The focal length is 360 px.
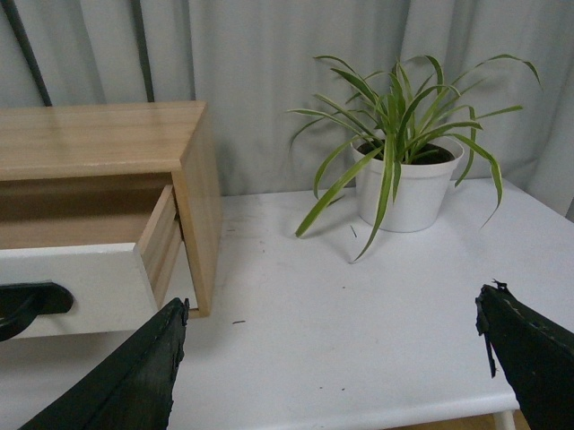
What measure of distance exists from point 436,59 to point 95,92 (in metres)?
0.57

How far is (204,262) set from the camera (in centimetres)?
43.1

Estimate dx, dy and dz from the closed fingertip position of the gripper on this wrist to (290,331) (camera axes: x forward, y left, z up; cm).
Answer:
(33.2, 0.5, -11.3)

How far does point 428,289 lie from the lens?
49.4 cm

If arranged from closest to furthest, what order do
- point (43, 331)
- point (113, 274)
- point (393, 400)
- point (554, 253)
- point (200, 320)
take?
1. point (113, 274)
2. point (43, 331)
3. point (393, 400)
4. point (200, 320)
5. point (554, 253)

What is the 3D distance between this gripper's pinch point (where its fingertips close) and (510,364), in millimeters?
51

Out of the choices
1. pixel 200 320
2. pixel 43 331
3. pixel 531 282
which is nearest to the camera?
pixel 43 331

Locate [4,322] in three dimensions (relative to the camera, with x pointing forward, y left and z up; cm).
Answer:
(22.6, 18.1, -6.6)

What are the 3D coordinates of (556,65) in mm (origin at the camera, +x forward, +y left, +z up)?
(649, -493, 282)

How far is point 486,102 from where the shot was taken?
0.67 m

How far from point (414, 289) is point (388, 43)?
16.35 inches

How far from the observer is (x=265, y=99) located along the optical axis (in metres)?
0.63

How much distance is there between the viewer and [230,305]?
1.544ft

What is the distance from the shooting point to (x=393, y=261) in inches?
21.64

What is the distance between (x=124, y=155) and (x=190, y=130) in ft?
0.31

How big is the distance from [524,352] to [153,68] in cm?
61.2

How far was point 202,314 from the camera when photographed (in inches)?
17.66

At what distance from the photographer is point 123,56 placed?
1.791 ft

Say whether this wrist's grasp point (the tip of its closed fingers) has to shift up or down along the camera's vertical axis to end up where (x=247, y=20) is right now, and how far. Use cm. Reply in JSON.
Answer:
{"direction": "up", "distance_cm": 33.4}

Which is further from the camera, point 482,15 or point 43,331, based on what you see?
point 482,15

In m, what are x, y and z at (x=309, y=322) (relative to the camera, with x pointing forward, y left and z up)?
(0.443, -0.028, -0.129)

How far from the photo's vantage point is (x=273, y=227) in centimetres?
63.7

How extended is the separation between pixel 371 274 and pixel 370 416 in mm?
216

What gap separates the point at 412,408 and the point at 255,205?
1.494 ft

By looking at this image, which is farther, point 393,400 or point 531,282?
point 531,282

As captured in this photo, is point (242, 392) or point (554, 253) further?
point (554, 253)

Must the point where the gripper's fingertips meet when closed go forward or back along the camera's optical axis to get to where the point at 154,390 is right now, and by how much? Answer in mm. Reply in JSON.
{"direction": "back", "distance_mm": 20}
